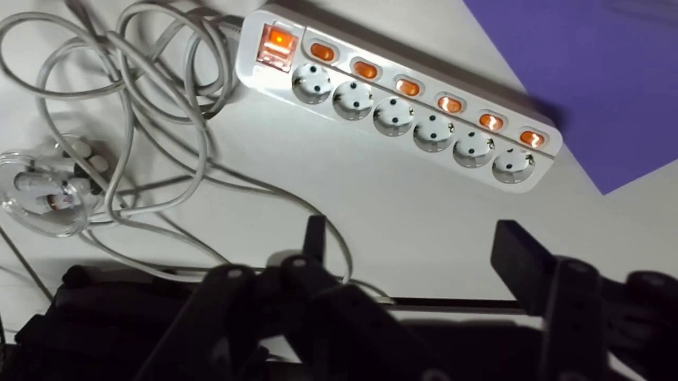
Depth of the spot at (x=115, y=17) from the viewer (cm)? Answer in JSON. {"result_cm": 40.7}
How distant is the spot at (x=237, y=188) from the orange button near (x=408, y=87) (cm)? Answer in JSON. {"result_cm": 25.1}
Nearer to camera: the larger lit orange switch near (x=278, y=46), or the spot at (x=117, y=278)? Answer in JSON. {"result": "larger lit orange switch near (x=278, y=46)"}
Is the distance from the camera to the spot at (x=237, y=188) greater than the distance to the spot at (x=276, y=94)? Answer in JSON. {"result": true}
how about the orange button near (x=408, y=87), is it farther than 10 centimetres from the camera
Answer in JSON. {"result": true}
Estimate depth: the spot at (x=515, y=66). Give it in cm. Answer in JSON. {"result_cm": 37.0}
